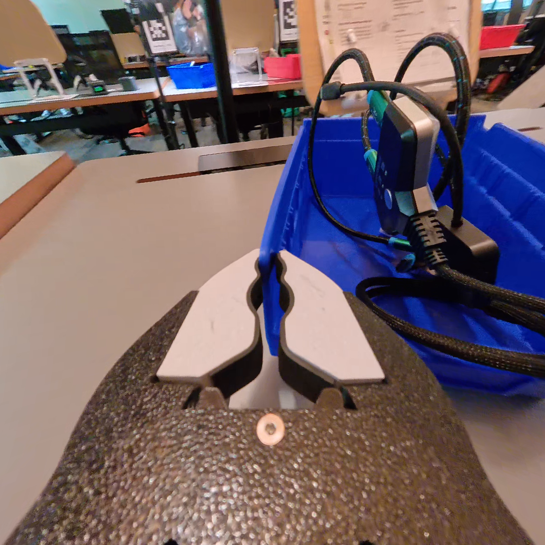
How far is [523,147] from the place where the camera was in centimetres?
19.6

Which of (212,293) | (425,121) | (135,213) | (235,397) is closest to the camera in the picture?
(212,293)

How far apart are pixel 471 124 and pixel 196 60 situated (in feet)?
6.496

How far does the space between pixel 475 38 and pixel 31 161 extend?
0.880 metres

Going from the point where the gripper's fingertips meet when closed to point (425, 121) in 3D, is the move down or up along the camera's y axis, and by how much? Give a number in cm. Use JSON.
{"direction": "up", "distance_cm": 7.6}

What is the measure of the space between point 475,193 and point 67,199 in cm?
58.6

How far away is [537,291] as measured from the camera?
0.168m

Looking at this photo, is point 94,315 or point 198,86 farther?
point 198,86

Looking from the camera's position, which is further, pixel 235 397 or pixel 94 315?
pixel 94 315

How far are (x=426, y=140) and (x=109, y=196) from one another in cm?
46.1

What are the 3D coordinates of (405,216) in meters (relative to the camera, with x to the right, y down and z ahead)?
(0.093, -0.039, 0.160)

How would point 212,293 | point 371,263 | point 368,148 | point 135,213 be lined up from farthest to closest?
point 135,213 → point 371,263 → point 368,148 → point 212,293

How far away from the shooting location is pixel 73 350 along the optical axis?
0.194 metres

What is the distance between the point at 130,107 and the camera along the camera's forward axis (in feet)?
4.456

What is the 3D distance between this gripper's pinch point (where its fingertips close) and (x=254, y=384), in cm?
9.7

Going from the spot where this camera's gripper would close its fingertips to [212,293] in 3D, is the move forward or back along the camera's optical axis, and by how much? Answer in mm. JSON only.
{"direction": "back", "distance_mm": 51}

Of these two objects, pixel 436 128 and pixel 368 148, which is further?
pixel 368 148

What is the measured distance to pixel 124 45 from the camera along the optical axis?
9.097 ft

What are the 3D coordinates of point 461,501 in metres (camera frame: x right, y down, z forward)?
(0.033, 0.040, 0.040)

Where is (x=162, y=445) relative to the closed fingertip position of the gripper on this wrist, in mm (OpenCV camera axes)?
(-22, 46, -97)

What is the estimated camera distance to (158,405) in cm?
5.7

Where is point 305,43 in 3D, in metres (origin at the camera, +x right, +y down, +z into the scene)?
(0.049, -0.346, 0.345)

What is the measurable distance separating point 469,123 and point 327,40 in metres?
0.250

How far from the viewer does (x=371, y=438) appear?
4.7cm

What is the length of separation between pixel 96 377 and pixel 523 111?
1.082m

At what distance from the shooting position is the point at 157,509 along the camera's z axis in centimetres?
3.9

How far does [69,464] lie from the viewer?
47mm
